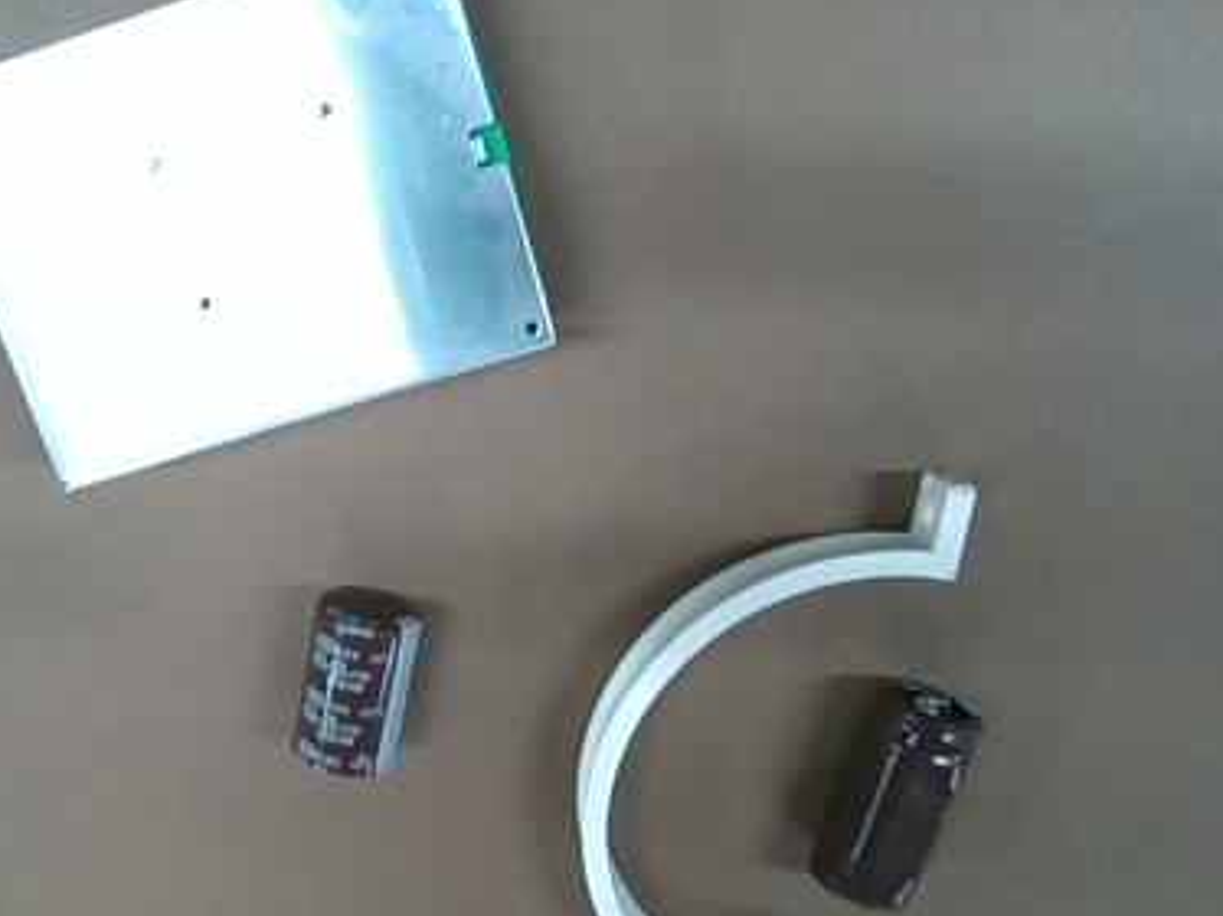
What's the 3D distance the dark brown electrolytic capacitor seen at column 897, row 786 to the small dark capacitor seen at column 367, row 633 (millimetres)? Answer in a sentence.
My estimate is 153 millimetres.

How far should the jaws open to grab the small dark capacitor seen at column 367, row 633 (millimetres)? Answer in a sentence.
I'd estimate 29 millimetres.

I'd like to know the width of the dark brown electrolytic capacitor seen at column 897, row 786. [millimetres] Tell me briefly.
Something like 30 millimetres.

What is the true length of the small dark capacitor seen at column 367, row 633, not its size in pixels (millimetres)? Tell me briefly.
52 millimetres.

